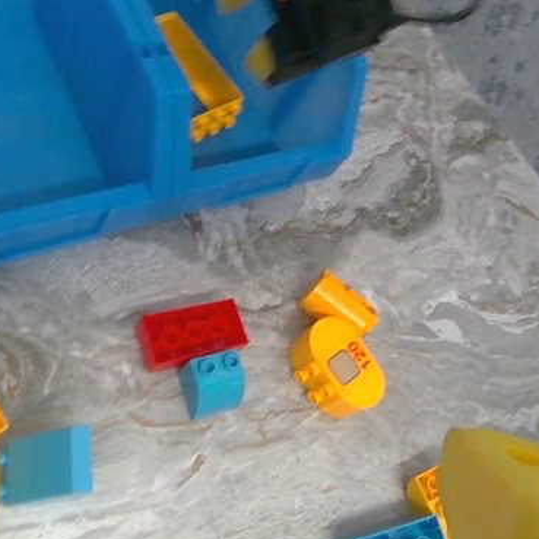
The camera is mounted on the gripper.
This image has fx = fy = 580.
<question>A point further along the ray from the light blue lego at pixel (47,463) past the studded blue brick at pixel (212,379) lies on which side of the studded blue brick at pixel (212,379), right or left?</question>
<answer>right</answer>
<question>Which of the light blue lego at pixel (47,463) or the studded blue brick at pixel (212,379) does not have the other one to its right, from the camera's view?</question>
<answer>the studded blue brick</answer>
